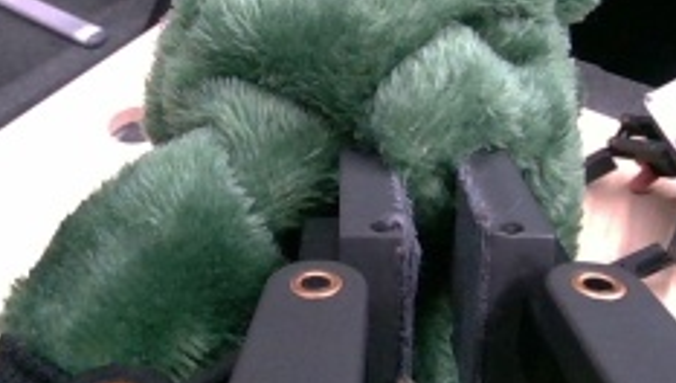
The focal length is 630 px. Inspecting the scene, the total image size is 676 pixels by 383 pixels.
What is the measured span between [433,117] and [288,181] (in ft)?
0.076

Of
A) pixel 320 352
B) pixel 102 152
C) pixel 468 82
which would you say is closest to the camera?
pixel 320 352

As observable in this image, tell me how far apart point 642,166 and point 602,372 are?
515 mm

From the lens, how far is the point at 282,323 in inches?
2.53

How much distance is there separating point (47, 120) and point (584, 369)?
0.549m

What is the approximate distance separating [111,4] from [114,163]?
4.988 ft

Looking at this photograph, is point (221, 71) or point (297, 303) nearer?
point (297, 303)

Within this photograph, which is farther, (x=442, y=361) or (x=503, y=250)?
(x=442, y=361)

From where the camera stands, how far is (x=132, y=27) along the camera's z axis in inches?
69.73

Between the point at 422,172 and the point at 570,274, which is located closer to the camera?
the point at 570,274

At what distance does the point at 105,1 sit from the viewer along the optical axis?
6.071 feet

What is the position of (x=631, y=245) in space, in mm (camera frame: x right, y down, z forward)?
(231, 42, 490)

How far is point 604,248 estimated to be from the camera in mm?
486

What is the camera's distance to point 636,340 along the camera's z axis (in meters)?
0.061

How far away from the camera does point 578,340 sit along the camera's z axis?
0.203ft

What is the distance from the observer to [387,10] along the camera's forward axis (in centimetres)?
8.9

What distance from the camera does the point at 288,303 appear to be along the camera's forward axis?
0.221 feet

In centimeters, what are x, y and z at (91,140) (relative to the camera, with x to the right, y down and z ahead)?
(-20.2, -4.2, 52.2)

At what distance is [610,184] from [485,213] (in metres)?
0.503

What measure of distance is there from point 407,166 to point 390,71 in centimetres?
1.4

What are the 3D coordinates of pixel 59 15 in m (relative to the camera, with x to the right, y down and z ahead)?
(-0.767, -0.485, 1.732)

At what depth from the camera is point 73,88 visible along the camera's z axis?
22.17 inches

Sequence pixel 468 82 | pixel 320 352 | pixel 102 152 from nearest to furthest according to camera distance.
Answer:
pixel 320 352 → pixel 468 82 → pixel 102 152
